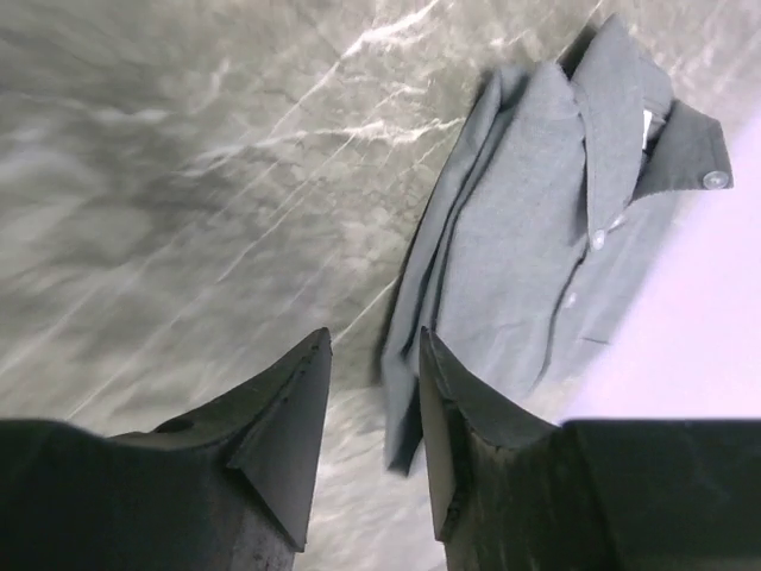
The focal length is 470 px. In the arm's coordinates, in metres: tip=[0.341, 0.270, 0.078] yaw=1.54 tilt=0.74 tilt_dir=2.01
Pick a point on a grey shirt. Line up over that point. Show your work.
Grey shirt: at (568, 171)
Where the gripper would land: (285, 267)
Error right in the image ≈ 0.141 m
Error up in the image ≈ 0.018 m
Image right, in the arm's axes = (cos(yaw), sin(yaw)) = (cos(1.54), sin(1.54)) = (0.031, 1.000)
Image up, in the arm's axes = (-sin(yaw), cos(yaw)) = (-1.000, 0.031)
Move = error right · image right + error up · image up = 0.141 · (0.031, 1.000) + 0.018 · (-1.000, 0.031) = (-0.014, 0.142) m
Target = tip + move = (0.341, 0.270) + (-0.014, 0.142) = (0.327, 0.412) m
Distance to move = √((-0.014)² + 0.142²) = 0.143 m
Lined up before moving (within 0.02 m)? 0.143 ≥ 0.02, so no
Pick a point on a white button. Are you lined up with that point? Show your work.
White button: at (598, 240)
Where the gripper would land: (285, 267)
Error right in the image ≈ 0.176 m
Error up in the image ≈ -0.028 m (measured parallel to the ground, though from here the point appears above the landing spot)
Image right, in the arm's axes = (cos(yaw), sin(yaw)) = (cos(1.54), sin(1.54)) = (0.031, 1.000)
Image up, in the arm's axes = (-sin(yaw), cos(yaw)) = (-1.000, 0.031)
Move = error right · image right + error up · image up = 0.176 · (0.031, 1.000) + (-0.028) · (-1.000, 0.031) = (0.033, 0.175) m
Target = tip + move = (0.341, 0.270) + (0.033, 0.175) = (0.374, 0.445) m
Distance to move = √(0.033² + 0.175²) = 0.178 m
Lined up (within 0.02 m)? 0.178 ≥ 0.02, so no
